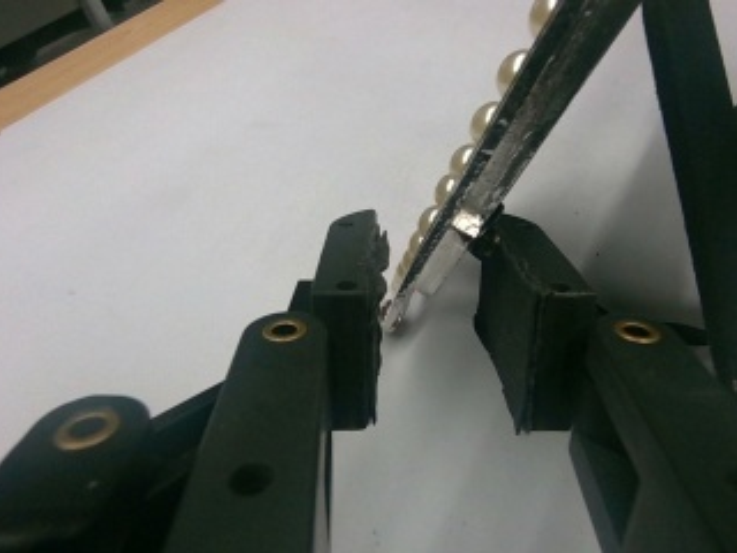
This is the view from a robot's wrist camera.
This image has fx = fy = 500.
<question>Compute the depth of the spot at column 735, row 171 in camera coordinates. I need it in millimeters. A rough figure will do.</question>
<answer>~117 millimeters</answer>
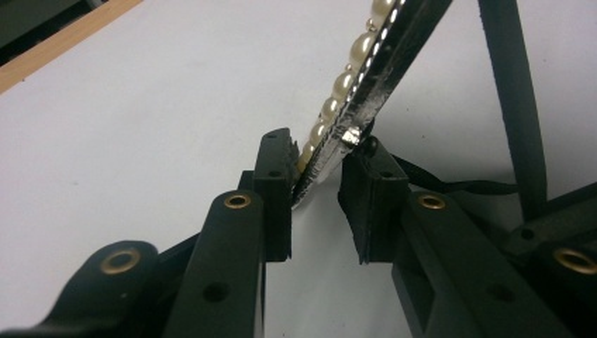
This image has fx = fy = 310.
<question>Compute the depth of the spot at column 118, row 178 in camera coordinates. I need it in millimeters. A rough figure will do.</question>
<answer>~184 millimeters</answer>
